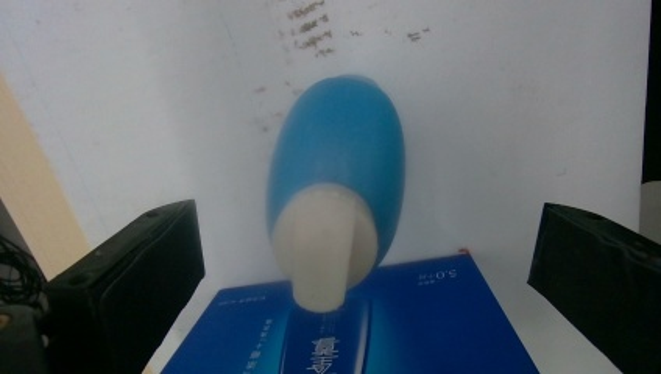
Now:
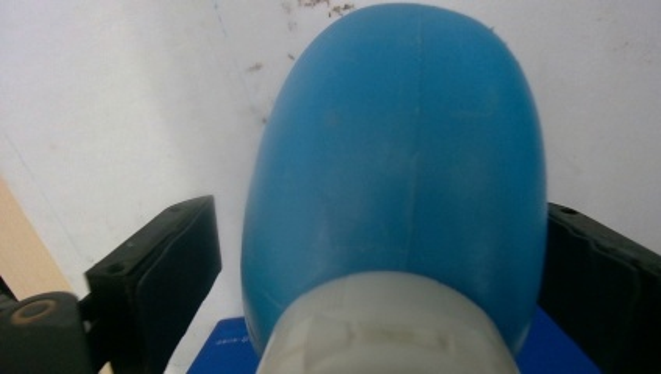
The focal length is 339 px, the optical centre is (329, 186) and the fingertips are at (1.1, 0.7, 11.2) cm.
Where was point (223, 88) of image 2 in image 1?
[235, 103]
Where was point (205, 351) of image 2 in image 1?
[207, 312]
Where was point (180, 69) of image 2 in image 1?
[202, 88]
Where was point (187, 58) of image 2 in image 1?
[209, 80]
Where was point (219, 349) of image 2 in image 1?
[220, 310]
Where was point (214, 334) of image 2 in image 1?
[215, 299]
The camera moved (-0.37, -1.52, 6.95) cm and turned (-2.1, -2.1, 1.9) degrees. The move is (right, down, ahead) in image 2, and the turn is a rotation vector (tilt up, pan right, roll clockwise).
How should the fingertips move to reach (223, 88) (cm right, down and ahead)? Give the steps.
Same point in image 1: (235, 103)
Lens distortion: small
With the camera's turn undone = (235, 103) rotated by (2.1, 2.1, -1.9) degrees = (245, 94)
Shift in x = 245 − 223 = 22 px
Pixels from centre = 245 − 329 = -84 px
Depth = (focal length × move right − pixels from centre × move ahead) ÷ shift = (339 × (-0.37) − (-84) × 6.95) ÷ 22 = (-125.43 − (-583.8)) ÷ 22 = 458.37 ÷ 22 = 20.8 cm
Right of the camera = (x − centre x) × depth ÷ focal length = (223 − 329) × 20.8 ÷ 339 = -6.5 cm
Down from the camera = (y − centre y) × depth ÷ focal length = (88 − 186) × 20.8 ÷ 339 = -6.0 cm
Offset = (right, down, depth) − fingertips = (-6.5, -6.0, 20.8) − (1.1, 0.7, 11.2) = (-7.6, -6.7, 9.6) cm
Would the fingertips close on that exact spot? no
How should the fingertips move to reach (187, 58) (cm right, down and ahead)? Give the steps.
Same point in image 1: (209, 80)
Lens distortion: small
With the camera's turn undone = (209, 80) rotated by (2.1, 2.1, -1.9) degrees = (218, 71)
Shift in x = 218 − 187 = 31 px
Pixels from centre = 218 − 329 = -111 px
Depth = (focal length × move right − pixels from centre × move ahead) ÷ shift = (339 × (-0.37) − (-111) × 6.95) ÷ 31 = (-125.43 − (-771.45)) ÷ 31 = 646.02 ÷ 31 = 20.8 cm
Right of the camera = (x − centre x) × depth ÷ focal length = (187 − 329) × 20.8 ÷ 339 = -8.7 cm
Down from the camera = (y − centre y) × depth ÷ focal length = (58 − 186) × 20.8 ÷ 339 = -7.9 cm
Offset = (right, down, depth) − fingertips = (-8.7, -7.9, 20.8) − (1.1, 0.7, 11.2) = (-9.8, -8.6, 9.6) cm
Would the fingertips close on that exact spot? no
